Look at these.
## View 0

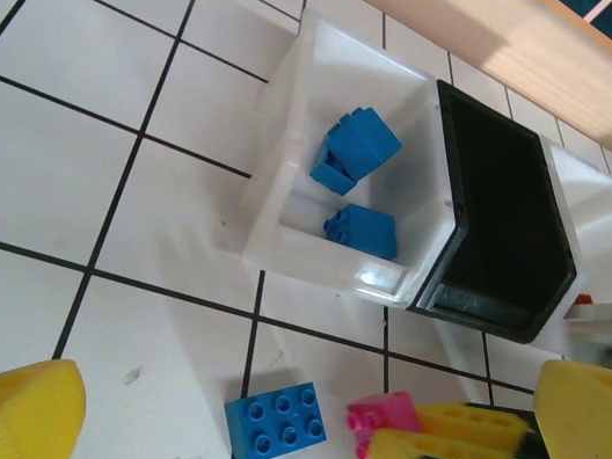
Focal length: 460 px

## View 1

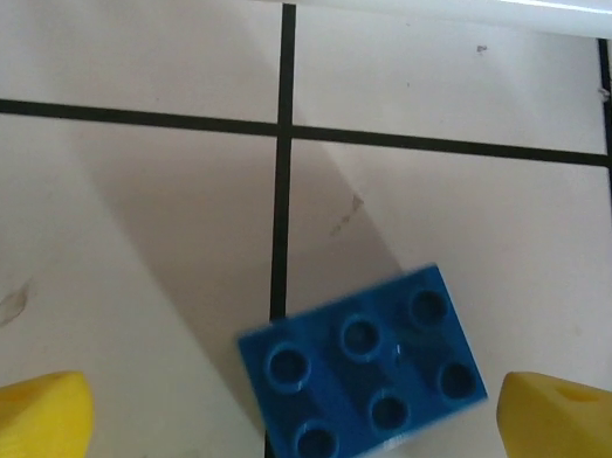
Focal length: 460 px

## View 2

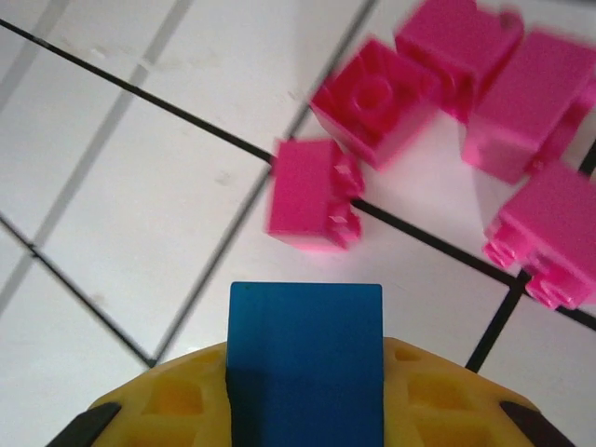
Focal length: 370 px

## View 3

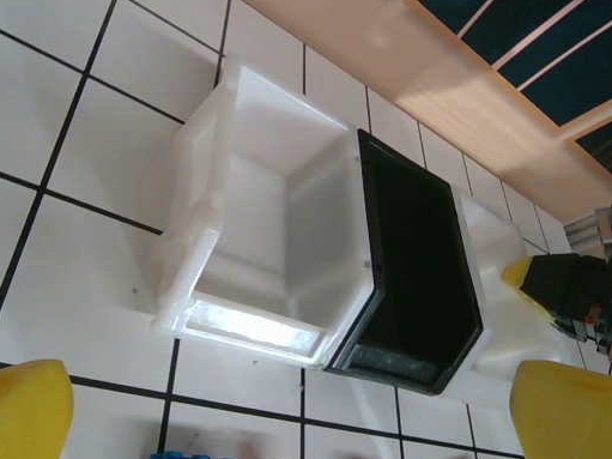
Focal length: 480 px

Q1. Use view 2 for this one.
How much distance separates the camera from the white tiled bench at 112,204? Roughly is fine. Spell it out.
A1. one hundred eighty millimetres

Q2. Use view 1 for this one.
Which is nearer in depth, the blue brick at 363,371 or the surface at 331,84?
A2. the blue brick at 363,371

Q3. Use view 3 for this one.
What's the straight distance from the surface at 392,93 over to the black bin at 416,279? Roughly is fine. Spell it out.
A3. two hundred eighty-six millimetres

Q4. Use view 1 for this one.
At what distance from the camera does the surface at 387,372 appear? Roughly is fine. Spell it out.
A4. ninety-six millimetres

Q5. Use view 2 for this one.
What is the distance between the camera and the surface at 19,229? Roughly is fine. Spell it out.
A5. one hundred ninety-eight millimetres

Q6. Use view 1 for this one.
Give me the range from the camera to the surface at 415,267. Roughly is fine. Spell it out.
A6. one hundred twenty-four millimetres

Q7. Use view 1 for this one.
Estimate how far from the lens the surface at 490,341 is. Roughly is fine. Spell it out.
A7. one hundred twenty-five millimetres

